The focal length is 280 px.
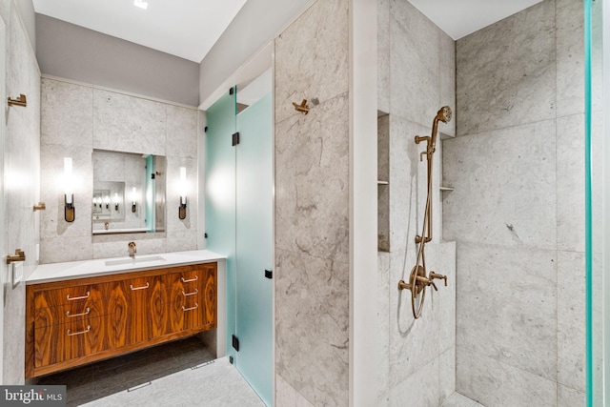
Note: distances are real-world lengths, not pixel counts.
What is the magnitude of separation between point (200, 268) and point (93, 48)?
212 cm

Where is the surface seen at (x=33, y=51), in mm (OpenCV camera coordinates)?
(-1921, -1073, 1968)

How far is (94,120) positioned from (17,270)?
147 centimetres

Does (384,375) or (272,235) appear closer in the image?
(384,375)

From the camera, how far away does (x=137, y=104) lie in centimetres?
260

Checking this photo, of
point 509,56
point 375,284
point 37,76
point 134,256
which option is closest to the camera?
point 375,284

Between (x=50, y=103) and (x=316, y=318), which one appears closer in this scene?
(x=316, y=318)

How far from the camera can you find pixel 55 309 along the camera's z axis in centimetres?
187

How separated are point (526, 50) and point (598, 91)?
160 centimetres

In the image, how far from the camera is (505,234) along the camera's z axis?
175 centimetres

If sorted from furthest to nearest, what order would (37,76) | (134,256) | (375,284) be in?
(134,256), (37,76), (375,284)

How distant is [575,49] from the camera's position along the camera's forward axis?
146 cm

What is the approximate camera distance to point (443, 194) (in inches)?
80.5

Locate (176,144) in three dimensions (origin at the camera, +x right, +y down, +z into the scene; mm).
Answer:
(-1297, -598, 2811)

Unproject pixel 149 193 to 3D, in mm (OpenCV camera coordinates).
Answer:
(-1519, -93, 2707)

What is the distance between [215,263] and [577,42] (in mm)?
2838

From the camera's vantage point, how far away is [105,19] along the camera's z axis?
2.26 m

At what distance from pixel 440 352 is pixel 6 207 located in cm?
244

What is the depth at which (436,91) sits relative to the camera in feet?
5.76

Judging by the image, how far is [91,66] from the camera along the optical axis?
2.39 metres

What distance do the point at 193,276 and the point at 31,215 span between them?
3.80 ft

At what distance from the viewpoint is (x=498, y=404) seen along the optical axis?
175 centimetres
